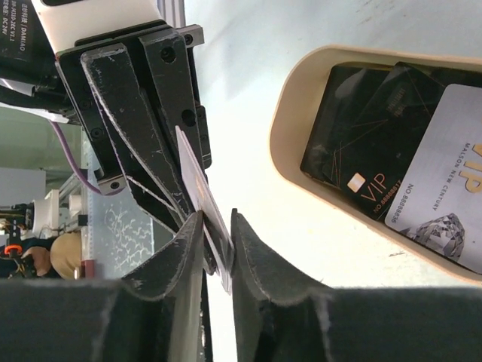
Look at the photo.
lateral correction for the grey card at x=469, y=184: right
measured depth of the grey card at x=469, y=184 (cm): 16
